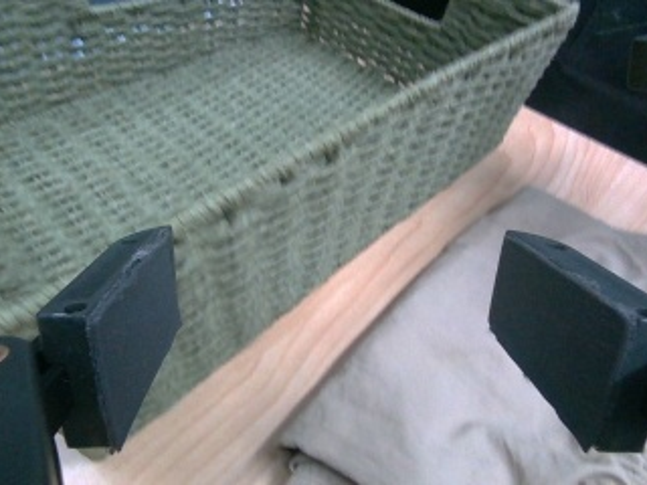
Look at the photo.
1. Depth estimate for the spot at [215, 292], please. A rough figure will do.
The depth is 0.17 meters.
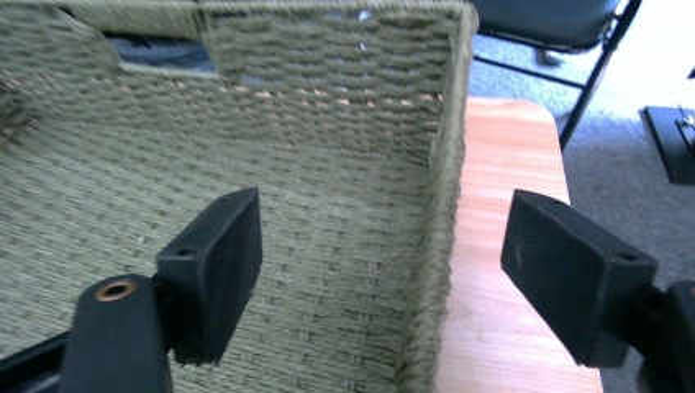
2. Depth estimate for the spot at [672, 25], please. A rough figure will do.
The depth is 1.40 meters.
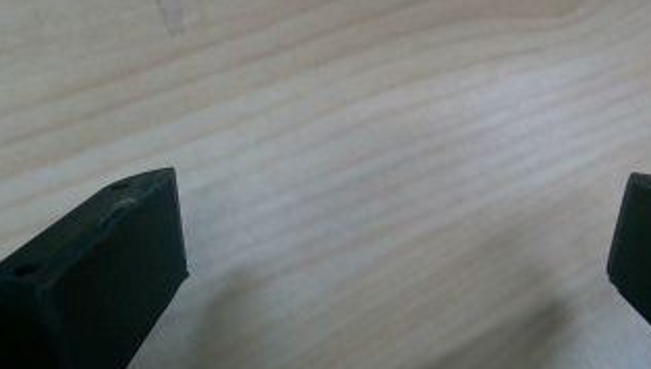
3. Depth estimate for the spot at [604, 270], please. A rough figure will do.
The depth is 0.11 meters.
